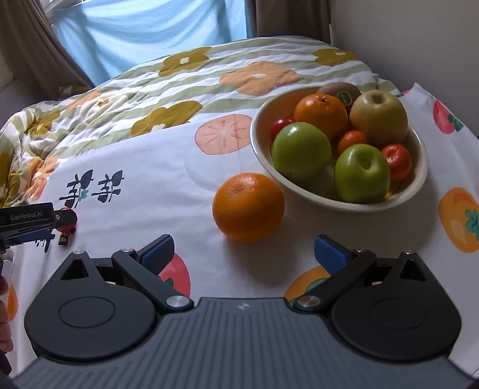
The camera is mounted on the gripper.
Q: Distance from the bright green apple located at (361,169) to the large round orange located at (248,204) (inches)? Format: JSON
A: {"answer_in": 3.7}
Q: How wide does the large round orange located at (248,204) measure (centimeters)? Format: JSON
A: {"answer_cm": 5.7}
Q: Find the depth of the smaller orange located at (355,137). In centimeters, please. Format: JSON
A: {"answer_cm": 19.5}
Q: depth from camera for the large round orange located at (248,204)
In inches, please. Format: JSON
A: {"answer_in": 6.4}
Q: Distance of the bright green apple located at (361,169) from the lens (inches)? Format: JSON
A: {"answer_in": 6.2}
